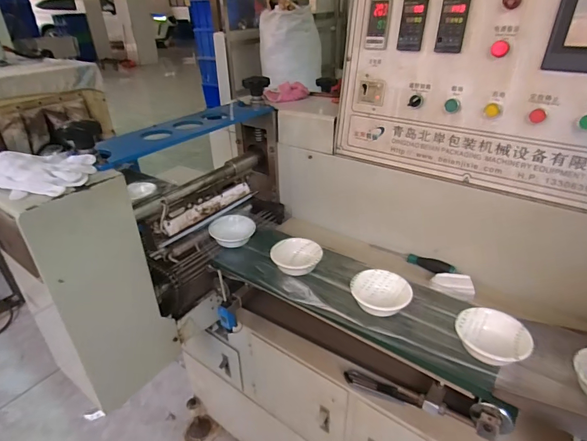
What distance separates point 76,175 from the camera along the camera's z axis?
0.632 m

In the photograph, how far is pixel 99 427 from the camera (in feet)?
4.662

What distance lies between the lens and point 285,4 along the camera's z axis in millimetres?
2584

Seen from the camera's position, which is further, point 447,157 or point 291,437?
point 291,437

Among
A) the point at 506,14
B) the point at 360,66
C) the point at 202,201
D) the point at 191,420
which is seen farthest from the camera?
the point at 191,420

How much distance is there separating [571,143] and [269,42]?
2.230m

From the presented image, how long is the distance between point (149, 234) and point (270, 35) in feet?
6.884

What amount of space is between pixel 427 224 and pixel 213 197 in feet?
1.747

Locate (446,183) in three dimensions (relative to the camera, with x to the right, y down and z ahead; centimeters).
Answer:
(33.4, -8.0, 83.7)

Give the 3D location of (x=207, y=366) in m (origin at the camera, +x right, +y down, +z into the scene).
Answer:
(-0.271, 0.458, 1.181)

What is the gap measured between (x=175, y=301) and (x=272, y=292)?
253mm

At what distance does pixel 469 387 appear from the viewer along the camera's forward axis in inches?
24.14

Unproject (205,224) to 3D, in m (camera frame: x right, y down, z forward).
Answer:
(-0.224, 0.011, 0.955)

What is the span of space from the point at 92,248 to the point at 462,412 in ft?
2.282

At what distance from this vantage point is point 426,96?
31.50 inches

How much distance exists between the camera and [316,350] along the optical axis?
841 mm

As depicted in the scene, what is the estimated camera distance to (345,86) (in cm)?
89.7

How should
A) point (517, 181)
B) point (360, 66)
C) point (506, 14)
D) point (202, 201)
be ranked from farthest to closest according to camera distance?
point (202, 201), point (360, 66), point (517, 181), point (506, 14)

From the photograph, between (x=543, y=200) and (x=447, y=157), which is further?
(x=447, y=157)

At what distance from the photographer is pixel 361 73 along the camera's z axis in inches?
34.13

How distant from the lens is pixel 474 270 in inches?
33.44

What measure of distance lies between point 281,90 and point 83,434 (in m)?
1.426

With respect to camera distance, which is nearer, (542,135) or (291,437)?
(542,135)
